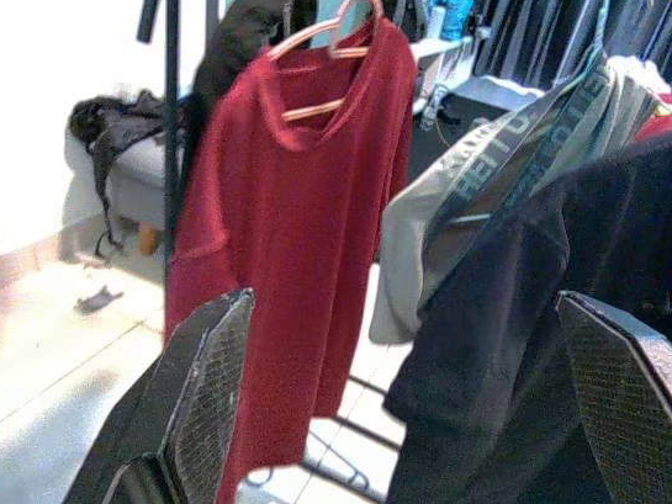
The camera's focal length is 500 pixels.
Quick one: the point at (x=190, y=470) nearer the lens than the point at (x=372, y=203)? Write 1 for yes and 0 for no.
1
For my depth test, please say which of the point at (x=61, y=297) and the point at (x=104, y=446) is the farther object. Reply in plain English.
The point at (x=61, y=297) is further.
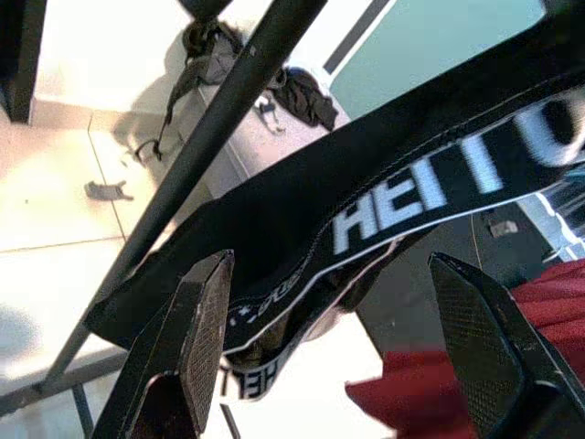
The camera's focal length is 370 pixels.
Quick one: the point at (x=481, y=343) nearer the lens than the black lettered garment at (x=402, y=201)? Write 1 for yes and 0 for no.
1
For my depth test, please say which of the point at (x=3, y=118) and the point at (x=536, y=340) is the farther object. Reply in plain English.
The point at (x=3, y=118) is further.
